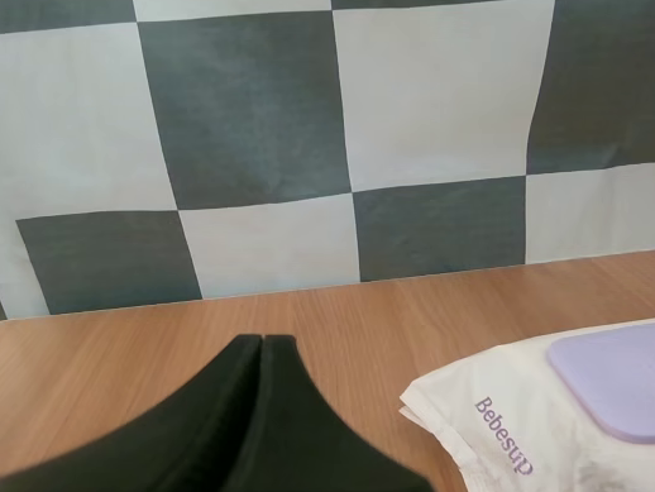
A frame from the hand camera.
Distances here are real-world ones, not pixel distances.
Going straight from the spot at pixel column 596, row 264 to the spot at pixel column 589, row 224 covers 4 cm.
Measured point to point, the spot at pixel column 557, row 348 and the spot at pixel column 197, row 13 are 33 cm apart.
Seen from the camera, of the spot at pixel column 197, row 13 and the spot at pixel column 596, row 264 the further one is the spot at pixel column 596, row 264.
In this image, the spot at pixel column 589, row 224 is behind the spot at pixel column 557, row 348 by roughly 20 cm.
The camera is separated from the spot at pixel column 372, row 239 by 45 cm.
